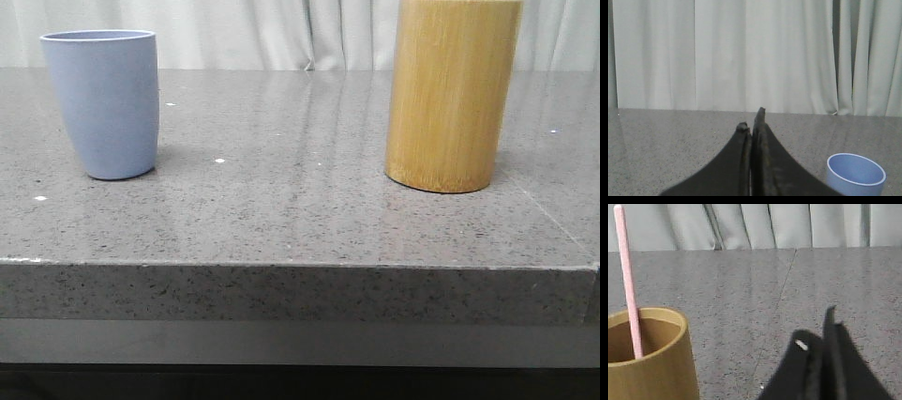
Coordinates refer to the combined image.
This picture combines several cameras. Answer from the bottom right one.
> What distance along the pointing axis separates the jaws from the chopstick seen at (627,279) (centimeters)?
23.1 centimeters
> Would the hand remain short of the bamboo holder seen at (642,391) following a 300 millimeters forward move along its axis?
no
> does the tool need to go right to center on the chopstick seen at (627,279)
no
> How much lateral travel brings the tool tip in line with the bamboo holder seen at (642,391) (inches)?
4.7 inches to the left
